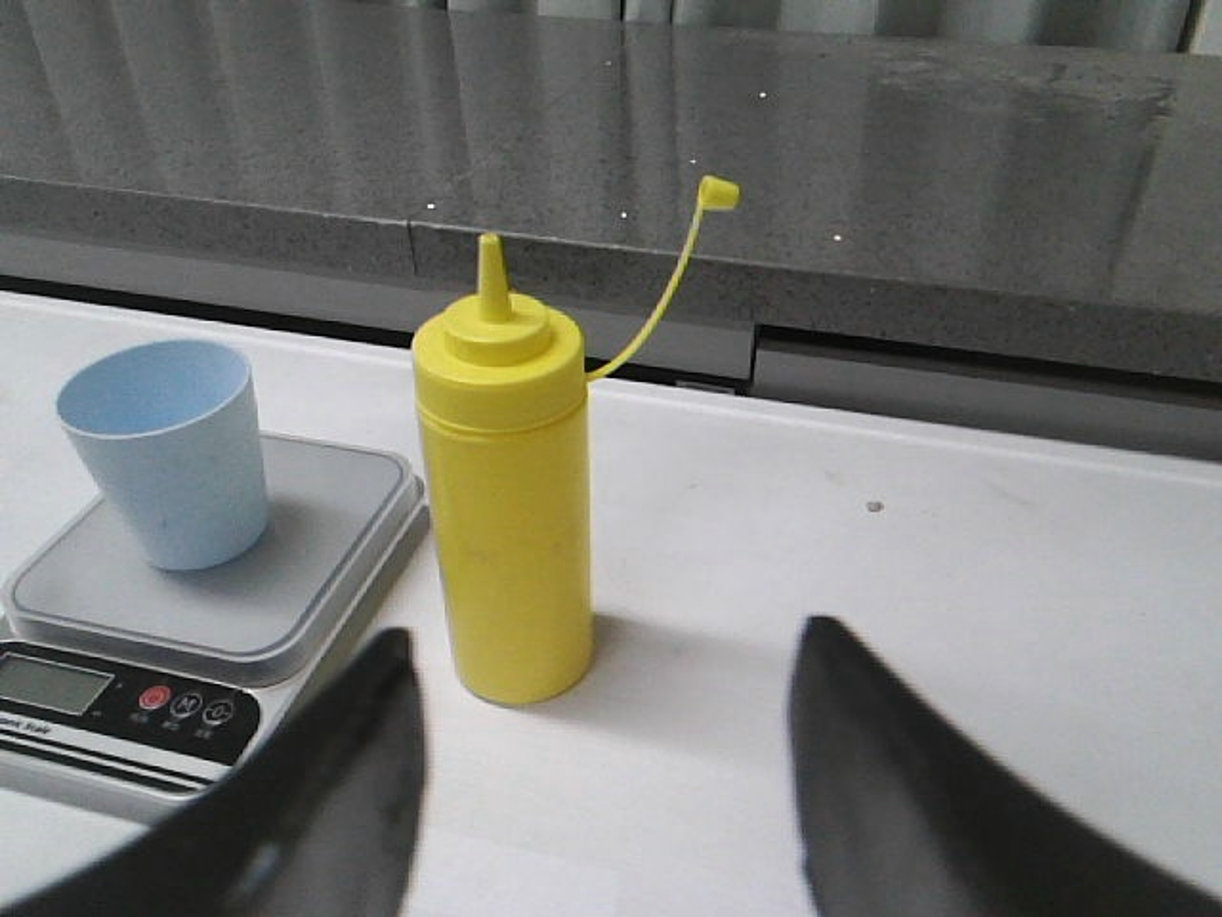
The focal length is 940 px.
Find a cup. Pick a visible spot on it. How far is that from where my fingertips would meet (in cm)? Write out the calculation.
Where the fingertips would meet: at (629, 694), depth ≈ 11.7 cm
Cup: at (134, 440), depth ≈ 35.4 cm
Ahead = object depth - fingertip depth = 35.4 - 11.7 = 23.7 cm
Right of the fingertips ≈ -17.9 cm
Down from the fingertips ≈ -3.0 cm
Straight-line distance = √(ahead² + right² + down²) = √(23.7² + (-17.9)² + (-3.0)²) = 29.9 cm
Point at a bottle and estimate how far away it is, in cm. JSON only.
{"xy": [499, 362], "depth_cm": 31.5}
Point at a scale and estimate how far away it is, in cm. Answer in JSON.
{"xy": [146, 677], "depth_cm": 38.0}
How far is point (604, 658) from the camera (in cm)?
42.4
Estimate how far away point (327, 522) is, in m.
0.440
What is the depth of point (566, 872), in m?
0.343
